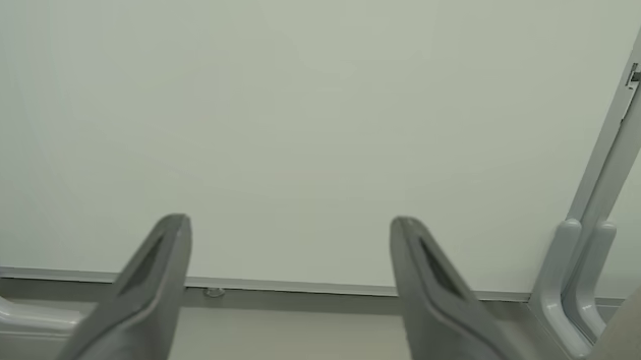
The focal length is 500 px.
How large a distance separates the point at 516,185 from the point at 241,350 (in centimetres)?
51.6

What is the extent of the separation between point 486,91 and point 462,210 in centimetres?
19.5

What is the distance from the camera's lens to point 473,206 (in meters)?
0.83

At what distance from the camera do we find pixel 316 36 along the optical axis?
0.68 metres

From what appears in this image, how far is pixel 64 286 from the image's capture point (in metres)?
0.81

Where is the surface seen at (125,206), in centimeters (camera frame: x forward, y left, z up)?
(73.9, 29.9, -4.1)

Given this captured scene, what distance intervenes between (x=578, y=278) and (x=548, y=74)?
0.38m

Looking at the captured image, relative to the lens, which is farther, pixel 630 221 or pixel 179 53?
pixel 630 221

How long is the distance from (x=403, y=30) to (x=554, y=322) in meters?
0.56

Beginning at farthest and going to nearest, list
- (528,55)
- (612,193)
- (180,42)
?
(612,193) → (528,55) → (180,42)

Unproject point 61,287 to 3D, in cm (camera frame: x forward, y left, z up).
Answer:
(80.8, 44.4, -18.4)

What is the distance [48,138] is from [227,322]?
0.41 m

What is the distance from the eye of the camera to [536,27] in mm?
724

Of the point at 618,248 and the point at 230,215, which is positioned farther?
the point at 618,248

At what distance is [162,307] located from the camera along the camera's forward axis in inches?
3.27

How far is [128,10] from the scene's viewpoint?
627 mm

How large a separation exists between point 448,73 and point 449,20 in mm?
72

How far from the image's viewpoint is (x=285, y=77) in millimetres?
697

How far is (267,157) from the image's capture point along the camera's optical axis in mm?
740

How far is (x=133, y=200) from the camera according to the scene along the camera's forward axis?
0.74 metres

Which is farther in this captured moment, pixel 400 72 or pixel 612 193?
pixel 612 193

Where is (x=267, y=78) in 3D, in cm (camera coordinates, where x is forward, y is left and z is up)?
(69.3, 7.4, 14.0)

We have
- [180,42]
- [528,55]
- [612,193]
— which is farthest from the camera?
[612,193]
